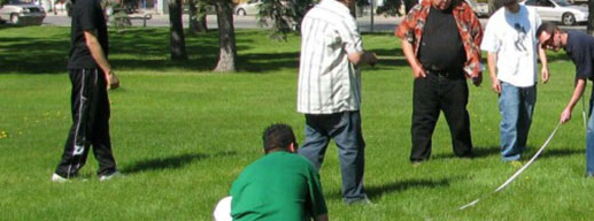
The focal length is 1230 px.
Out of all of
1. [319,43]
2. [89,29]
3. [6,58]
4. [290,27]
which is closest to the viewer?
[319,43]

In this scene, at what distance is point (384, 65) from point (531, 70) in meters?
20.1

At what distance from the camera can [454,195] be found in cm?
936

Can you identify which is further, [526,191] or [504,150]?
[504,150]

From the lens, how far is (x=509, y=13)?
432 inches

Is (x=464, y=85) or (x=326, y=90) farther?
(x=464, y=85)

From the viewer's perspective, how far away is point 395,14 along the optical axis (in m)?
32.3

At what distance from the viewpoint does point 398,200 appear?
9098 mm

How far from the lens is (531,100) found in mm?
11108

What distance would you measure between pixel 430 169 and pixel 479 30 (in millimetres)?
1345

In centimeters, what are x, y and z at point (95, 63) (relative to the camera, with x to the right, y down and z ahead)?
(-166, -38, 1033)

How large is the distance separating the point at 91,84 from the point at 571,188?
4.04 meters

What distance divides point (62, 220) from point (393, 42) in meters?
34.2

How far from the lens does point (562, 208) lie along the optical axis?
8.67m

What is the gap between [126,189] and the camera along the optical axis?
33.1ft

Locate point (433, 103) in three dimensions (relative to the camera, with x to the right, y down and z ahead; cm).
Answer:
(123, -7, 1107)

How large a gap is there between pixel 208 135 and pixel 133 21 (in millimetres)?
52800

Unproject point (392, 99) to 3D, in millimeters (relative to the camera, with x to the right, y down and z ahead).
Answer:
(1530, -175, 19721)

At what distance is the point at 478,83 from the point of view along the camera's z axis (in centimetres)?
1064

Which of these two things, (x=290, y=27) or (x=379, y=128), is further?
(x=290, y=27)

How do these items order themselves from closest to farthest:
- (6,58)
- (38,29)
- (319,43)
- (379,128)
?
(319,43) → (379,128) → (6,58) → (38,29)

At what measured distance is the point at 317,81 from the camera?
8.52 metres

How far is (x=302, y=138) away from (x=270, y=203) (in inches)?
293
